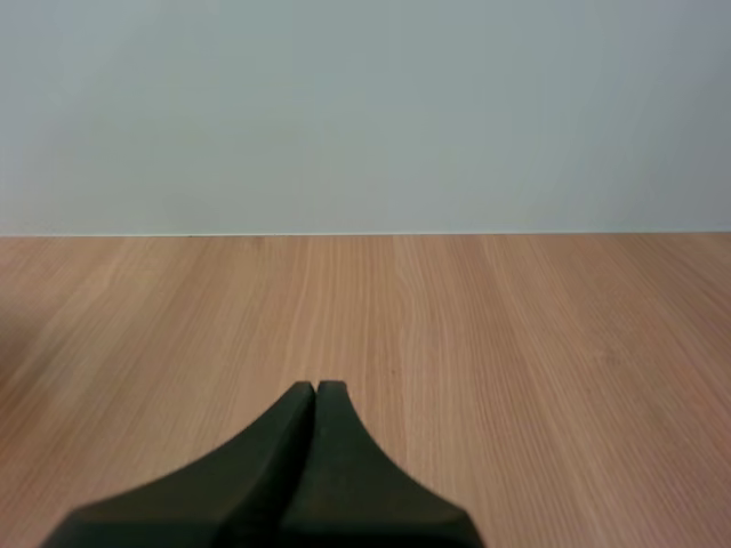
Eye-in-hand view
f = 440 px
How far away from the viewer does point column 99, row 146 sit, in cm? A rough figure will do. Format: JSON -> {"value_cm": 39}
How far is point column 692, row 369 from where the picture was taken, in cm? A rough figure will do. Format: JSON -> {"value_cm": 29}
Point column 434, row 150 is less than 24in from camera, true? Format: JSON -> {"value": true}
